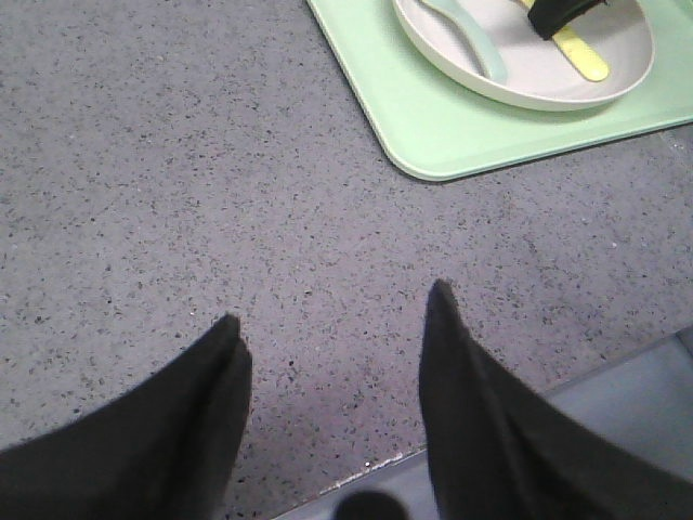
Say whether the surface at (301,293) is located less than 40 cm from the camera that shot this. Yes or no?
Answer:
yes
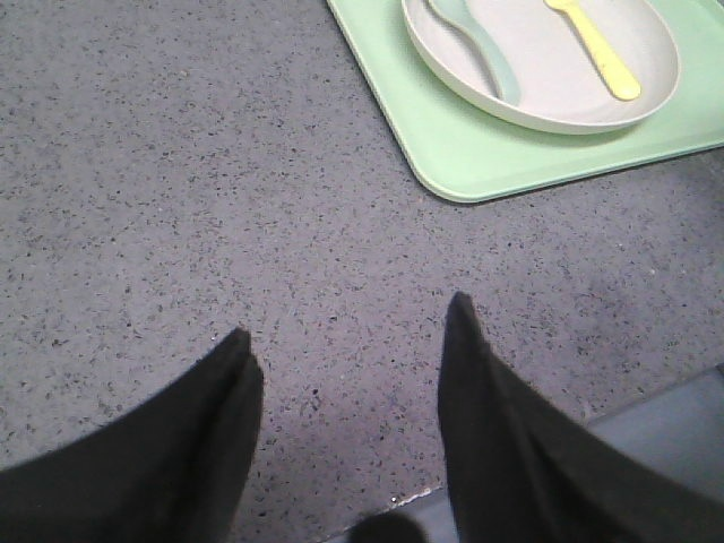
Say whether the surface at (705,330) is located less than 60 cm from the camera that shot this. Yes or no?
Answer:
yes
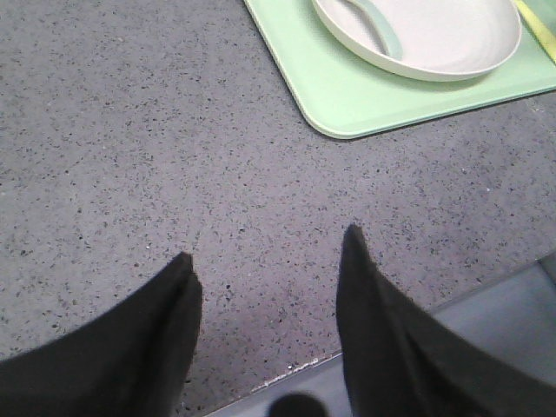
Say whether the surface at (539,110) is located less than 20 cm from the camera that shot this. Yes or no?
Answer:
no
